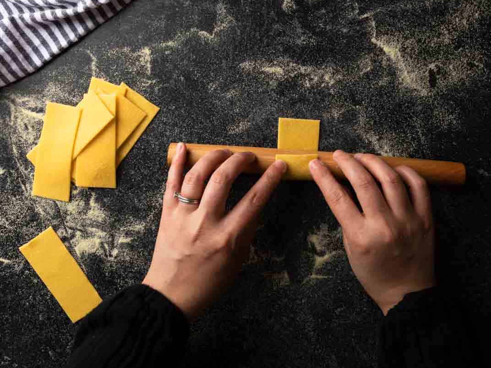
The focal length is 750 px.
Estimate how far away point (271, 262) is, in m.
0.716
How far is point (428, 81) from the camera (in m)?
0.730
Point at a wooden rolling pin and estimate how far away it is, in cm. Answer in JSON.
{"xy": [269, 158], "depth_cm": 69.9}
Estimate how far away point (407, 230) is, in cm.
66.3
